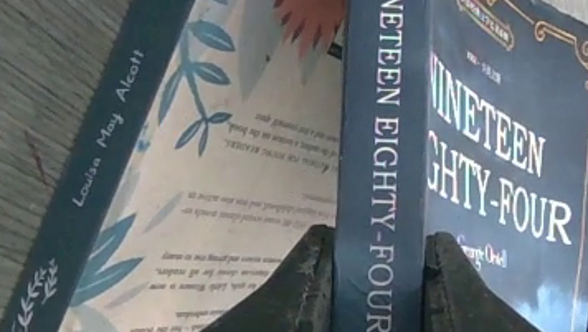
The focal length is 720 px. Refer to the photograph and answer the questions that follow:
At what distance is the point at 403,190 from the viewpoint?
0.12 metres

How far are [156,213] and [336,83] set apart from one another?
67 mm

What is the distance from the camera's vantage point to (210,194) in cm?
20.1

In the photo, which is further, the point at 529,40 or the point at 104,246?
the point at 529,40

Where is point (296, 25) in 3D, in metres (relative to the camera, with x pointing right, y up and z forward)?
(0.001, 0.038, 0.197)

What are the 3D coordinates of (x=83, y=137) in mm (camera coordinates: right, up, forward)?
(-52, 7, 188)

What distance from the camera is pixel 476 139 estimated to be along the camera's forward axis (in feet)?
0.63

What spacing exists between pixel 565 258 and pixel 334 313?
0.14 m

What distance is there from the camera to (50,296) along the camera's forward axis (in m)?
0.19

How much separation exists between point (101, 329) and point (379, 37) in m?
0.11

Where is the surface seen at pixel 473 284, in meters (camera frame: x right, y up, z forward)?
(0.028, -0.018, 0.107)

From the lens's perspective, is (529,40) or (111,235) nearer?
(111,235)

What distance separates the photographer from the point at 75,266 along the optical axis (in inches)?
7.21

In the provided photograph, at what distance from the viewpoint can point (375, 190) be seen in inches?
4.70

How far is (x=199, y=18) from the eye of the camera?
0.17 m

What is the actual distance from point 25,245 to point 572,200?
0.543 feet

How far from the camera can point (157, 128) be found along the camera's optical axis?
179mm

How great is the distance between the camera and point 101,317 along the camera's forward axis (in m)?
0.19

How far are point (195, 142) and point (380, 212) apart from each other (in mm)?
82
